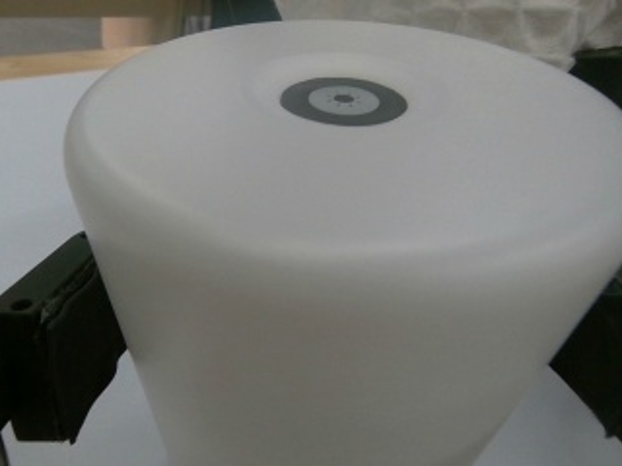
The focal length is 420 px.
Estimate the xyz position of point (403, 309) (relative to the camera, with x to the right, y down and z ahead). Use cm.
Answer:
(0.9, 0.8, 4.4)

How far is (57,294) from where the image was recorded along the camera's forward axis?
66 millimetres

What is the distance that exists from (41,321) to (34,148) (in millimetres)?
248

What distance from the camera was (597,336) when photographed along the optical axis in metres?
0.070

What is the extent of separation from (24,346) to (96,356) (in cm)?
1.5

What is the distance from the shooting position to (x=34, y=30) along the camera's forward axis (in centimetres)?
156.6

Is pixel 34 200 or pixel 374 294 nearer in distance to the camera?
pixel 374 294

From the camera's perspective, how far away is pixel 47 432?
0.225 feet

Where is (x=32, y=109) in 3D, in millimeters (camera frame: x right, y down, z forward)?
(-207, -92, 292)

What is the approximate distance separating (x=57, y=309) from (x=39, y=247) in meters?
0.163

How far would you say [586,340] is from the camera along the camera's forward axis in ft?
0.236

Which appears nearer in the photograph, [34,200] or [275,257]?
[275,257]

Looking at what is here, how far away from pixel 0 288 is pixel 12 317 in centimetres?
14.8

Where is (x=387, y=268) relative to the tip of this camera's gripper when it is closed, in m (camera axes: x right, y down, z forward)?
(0.007, -0.003, -0.070)

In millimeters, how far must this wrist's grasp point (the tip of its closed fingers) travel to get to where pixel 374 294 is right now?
70

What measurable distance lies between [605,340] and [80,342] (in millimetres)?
86

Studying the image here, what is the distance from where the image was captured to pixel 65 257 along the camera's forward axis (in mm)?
76

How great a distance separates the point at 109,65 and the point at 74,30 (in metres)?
1.744

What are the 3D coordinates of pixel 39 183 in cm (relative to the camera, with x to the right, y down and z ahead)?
(-15.9, -2.9, 23.3)

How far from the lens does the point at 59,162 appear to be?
0.832 feet

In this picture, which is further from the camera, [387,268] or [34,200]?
[34,200]

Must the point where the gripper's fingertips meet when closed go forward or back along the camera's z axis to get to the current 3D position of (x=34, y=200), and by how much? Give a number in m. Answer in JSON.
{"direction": "forward", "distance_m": 0.108}

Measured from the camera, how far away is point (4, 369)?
0.208ft

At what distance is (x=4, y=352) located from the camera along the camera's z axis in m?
0.062
